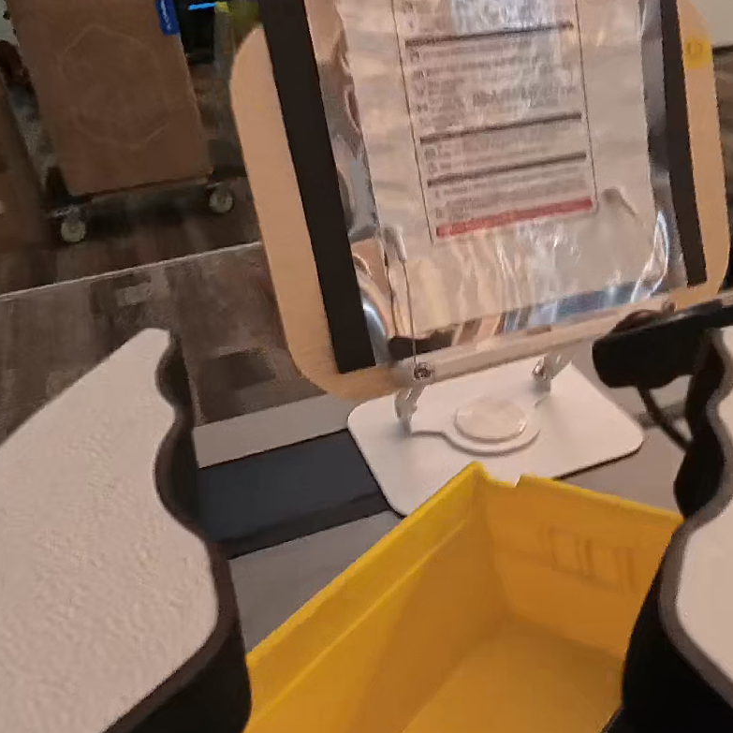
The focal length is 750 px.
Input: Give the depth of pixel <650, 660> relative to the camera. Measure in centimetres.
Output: Approx. 7.3 cm
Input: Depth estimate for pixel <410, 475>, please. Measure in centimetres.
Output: Approx. 60.5 cm
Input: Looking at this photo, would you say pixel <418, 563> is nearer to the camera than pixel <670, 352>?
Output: No
